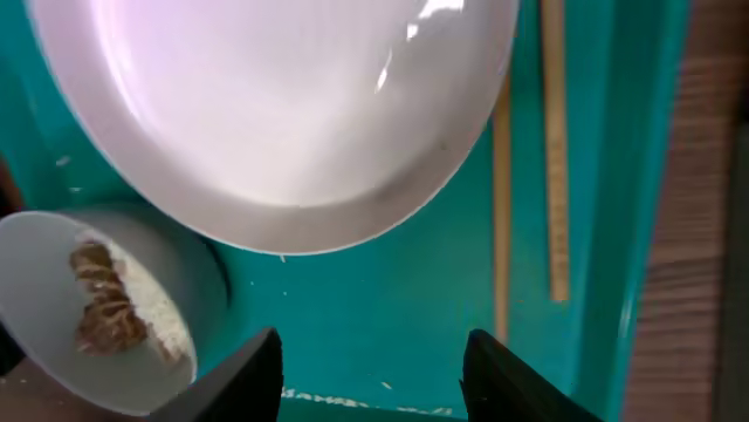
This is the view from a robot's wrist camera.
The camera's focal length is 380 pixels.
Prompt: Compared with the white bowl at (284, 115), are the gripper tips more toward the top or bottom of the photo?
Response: Bottom

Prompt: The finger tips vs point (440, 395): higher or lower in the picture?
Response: Higher

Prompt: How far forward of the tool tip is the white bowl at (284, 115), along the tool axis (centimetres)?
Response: Approximately 9 centimetres

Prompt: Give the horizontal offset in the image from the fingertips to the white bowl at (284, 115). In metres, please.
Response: 0.04 metres to the left

